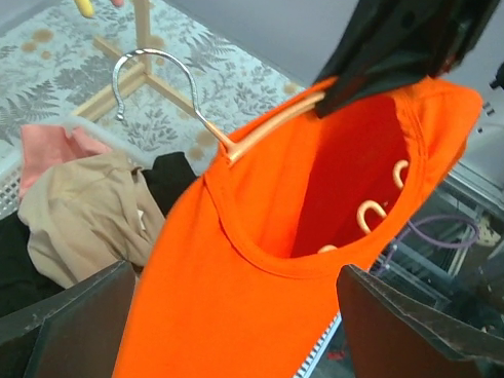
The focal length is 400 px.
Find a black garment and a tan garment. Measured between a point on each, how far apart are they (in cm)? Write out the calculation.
Black garment: at (170, 176), depth ≈ 54.3 cm
Tan garment: at (105, 235), depth ≈ 51.0 cm
Offset across the image ≈ 11.2 cm
Depth offset = 54.3 - 51.0 = 3.3 cm
Straight-line distance = sqrt(offset across the image^2 + depth offset^2) = sqrt(11.2^2 + 3.3^2) = 11.7 cm
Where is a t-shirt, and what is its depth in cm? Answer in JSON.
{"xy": [234, 301], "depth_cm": 22.6}
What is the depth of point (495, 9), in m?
0.220
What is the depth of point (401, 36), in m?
0.229
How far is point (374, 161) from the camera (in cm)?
31.0
